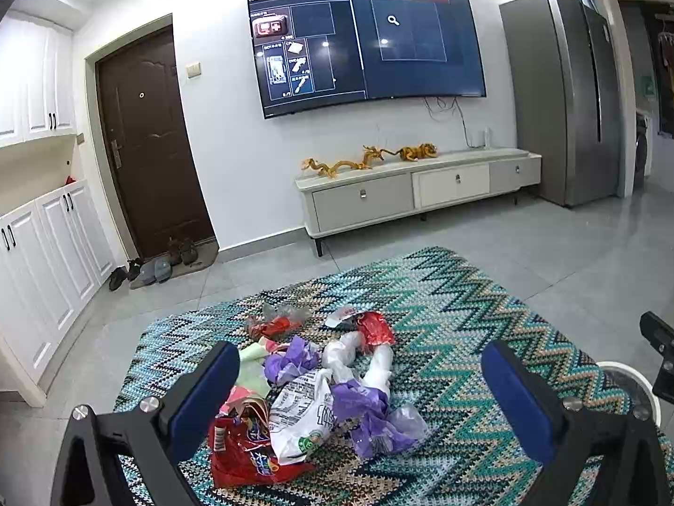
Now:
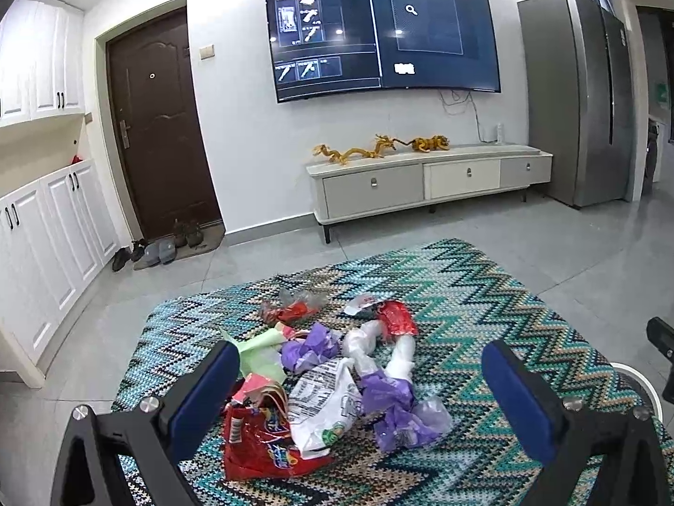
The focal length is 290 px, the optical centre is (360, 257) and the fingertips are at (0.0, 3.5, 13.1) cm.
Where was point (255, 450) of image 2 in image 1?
[238, 458]
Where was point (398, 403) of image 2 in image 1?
[370, 411]
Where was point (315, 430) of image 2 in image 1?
[292, 437]
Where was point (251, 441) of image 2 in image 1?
[234, 449]
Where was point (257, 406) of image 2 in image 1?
[239, 416]
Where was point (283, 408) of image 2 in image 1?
[264, 418]
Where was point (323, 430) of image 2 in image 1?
[300, 437]
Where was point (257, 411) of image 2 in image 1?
[239, 421]
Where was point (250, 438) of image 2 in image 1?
[233, 447]
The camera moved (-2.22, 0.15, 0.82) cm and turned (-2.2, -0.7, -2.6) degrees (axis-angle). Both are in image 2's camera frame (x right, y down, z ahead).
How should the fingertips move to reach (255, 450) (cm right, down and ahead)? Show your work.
Same point in image 1: (238, 458)
Lens distortion: too large to triangulate
Depth ~ 17.5 cm
Right of the camera ~ -8.1 cm
Down from the camera ~ 14.7 cm
Offset = (right, down, depth) - fingertips = (-8.1, 14.7, 17.5) - (0.0, 3.5, 13.1) = (-8.1, 11.2, 4.4) cm
Would closing now pinch that exact spot? no
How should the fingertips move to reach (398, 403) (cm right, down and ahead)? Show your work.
Same point in image 1: (370, 411)
Lens distortion: too large to triangulate
Depth ~ 19.2 cm
Right of the camera ~ 2.8 cm
Down from the camera ~ 10.7 cm
Offset = (right, down, depth) - fingertips = (2.8, 10.7, 19.2) - (0.0, 3.5, 13.1) = (2.8, 7.2, 6.1) cm
Would closing now pinch that exact spot? no
